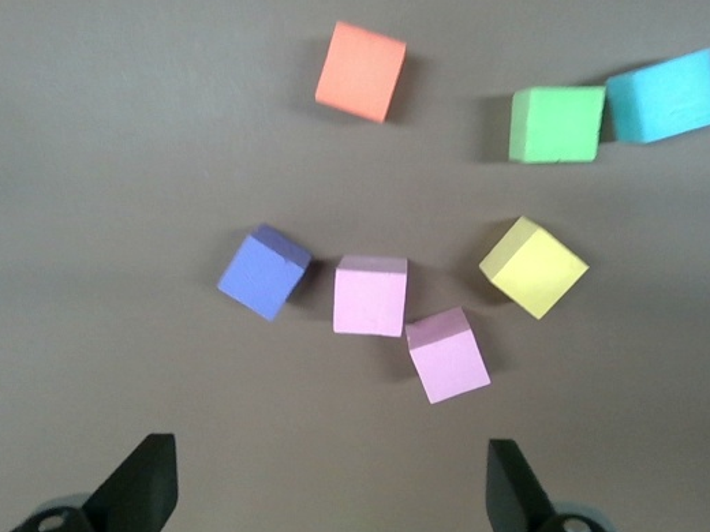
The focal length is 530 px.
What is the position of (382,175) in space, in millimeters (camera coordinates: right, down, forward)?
(27, -87, 511)

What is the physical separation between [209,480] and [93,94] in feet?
1.41

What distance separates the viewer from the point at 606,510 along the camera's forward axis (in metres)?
0.59

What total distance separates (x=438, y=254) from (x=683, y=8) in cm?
30.9

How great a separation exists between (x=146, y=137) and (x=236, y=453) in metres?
0.35

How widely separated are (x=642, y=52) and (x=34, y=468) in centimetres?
77.4

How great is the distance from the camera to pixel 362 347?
21.88 inches

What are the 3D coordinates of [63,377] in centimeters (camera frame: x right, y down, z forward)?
(-31.8, 12.2, 58.1)

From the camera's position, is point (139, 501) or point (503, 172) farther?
point (503, 172)

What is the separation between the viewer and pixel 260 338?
0.56 meters

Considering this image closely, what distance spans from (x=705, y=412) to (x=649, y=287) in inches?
6.31

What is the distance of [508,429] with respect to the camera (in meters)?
0.57

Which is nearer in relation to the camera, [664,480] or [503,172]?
[503,172]

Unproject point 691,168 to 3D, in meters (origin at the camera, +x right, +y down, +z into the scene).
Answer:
(0.321, -0.093, 0.494)

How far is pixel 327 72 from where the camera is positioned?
0.43 metres

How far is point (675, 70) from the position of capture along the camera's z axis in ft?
1.38

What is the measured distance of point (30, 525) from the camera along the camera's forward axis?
4.13 inches

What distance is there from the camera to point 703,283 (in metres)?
0.52

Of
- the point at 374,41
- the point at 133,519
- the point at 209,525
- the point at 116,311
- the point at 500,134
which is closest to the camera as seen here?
the point at 133,519

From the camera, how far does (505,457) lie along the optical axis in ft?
0.45

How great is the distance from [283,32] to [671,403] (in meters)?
0.55

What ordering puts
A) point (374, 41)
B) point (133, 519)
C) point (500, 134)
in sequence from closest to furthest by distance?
point (133, 519) < point (374, 41) < point (500, 134)
